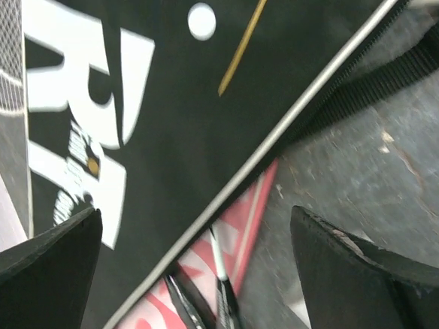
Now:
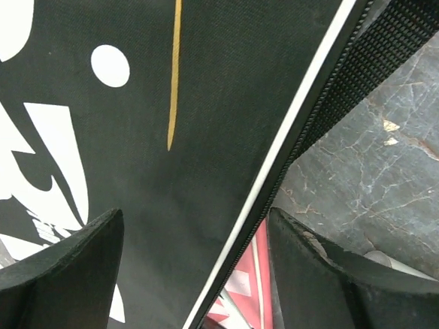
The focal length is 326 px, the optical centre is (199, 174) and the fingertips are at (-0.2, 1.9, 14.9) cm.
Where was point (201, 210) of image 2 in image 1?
[224, 148]
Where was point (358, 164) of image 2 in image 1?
[355, 162]
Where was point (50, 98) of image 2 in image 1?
[144, 30]
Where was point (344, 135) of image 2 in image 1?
[352, 136]
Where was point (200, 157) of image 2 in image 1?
[240, 104]
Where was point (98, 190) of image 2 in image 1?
[147, 115]
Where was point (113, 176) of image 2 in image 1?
[165, 106]
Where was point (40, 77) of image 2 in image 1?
[143, 13]
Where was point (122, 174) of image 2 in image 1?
[173, 106]
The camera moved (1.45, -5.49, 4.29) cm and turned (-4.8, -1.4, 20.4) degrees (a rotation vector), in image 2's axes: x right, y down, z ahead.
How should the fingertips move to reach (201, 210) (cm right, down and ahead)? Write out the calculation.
In image 1: (224, 148)
Lens distortion: small
Without the rotation = (224, 148) rotated by (4.8, 1.4, -20.4) degrees = (217, 112)
Shift in y = 112 - 210 = -98 px
Pixels from centre = 112 - 174 = -62 px
Depth = (focal length * move down - pixels from centre * move ahead) / shift = (326 * (-5.49) - (-62) * 4.29) / (-98) = (-1789.74 - (-265.98)) / (-98) = -1523.76 / (-98) = 15.5 cm
Right of the camera = (x - centre x) * depth / focal length = (201 - 199) * 15.5 / 326 = 0.1 cm
Down from the camera = (y - centre y) * depth / focal length = (210 - 174) * 15.5 / 326 = 1.7 cm
From the fingertips = (right, down, depth) - fingertips = (0.1, 1.7, 15.5) - (-0.2, 1.9, 14.9) = (0.3, -0.2, 0.6) cm
If I closed now, would that point be between the fingertips? yes
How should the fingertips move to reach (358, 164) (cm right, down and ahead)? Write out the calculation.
In image 1: (355, 162)
Lens distortion: small
Without the rotation = (355, 162) rotated by (4.8, 1.4, -20.4) degrees = (348, 78)
Shift in y = 78 - 164 = -86 px
Pixels from centre = 78 - 174 = -96 px
Depth = (focal length * move down - pixels from centre * move ahead) / shift = (326 * (-5.49) - (-96) * 4.29) / (-86) = (-1789.74 - (-411.84)) / (-86) = -1377.9 / (-86) = 16.0 cm
Right of the camera = (x - centre x) * depth / focal length = (358 - 199) * 16.0 / 326 = 7.8 cm
Down from the camera = (y - centre y) * depth / focal length = (164 - 174) * 16.0 / 326 = -0.5 cm
From the fingertips = (right, down, depth) - fingertips = (7.8, -0.5, 16.0) - (-0.2, 1.9, 14.9) = (8.0, -2.4, 1.1) cm
If I closed now, would that point be between the fingertips? no
